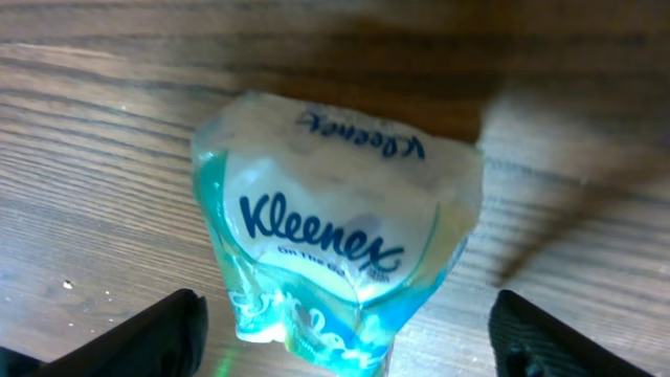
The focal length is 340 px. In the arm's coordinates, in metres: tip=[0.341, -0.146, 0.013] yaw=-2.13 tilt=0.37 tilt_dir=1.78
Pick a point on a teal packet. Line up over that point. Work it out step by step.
Teal packet: at (338, 195)
Spot straight below the gripper: (332, 309)
Error right in the image ≈ 0.004 m
Error up in the image ≈ 0.051 m
Image right, in the arm's axes = (cos(yaw), sin(yaw)) = (cos(-2.13), sin(-2.13)) = (-0.531, -0.848)
Image up, in the arm's axes = (-sin(yaw), cos(yaw)) = (0.848, -0.531)
Move = error right × image right + error up × image up = 0.004 × (-0.531, -0.848) + 0.051 × (0.848, -0.531) = (0.041, -0.030) m
New position = tip + move = (0.341, -0.146) + (0.041, -0.030) = (0.382, -0.176) m
Length of the move = √(0.041² + (-0.030)²) = 0.051 m
Already lined up (within 0.02 m)? 0.051 ≥ 0.02, so no
